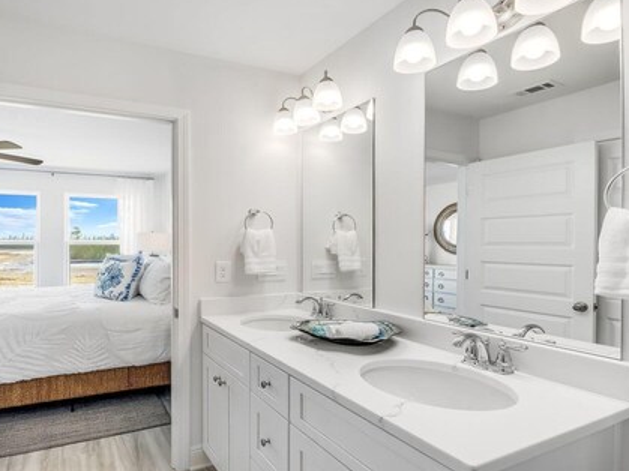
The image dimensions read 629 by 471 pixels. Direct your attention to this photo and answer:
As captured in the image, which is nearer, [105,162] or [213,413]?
[213,413]

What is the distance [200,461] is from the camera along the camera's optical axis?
2225 millimetres

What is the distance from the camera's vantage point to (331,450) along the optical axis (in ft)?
3.86

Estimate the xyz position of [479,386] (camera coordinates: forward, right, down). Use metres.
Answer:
(1.32, 0.51, 0.47)

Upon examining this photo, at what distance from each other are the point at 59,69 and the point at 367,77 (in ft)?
4.93

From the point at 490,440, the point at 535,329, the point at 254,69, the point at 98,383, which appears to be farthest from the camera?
the point at 98,383

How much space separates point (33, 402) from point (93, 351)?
509mm

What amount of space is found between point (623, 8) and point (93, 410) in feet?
11.6

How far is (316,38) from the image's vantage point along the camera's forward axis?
2.17 metres

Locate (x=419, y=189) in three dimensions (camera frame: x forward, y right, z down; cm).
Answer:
(179, 44, -19)

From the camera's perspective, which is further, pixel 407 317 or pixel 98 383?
pixel 98 383

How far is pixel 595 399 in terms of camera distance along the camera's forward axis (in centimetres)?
114

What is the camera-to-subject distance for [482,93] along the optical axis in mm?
1547

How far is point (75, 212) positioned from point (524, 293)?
6026 mm

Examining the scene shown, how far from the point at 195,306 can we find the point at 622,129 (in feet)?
6.44

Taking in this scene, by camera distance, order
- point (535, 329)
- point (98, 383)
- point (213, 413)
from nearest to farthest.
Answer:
point (535, 329)
point (213, 413)
point (98, 383)

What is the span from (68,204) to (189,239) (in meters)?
4.47

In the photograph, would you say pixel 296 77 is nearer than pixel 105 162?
Yes

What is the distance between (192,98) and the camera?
228cm

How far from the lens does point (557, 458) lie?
0.98 m

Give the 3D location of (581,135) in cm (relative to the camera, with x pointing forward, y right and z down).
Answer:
(130, 79, -29)

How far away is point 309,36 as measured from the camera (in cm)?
216

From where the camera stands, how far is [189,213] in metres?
2.24
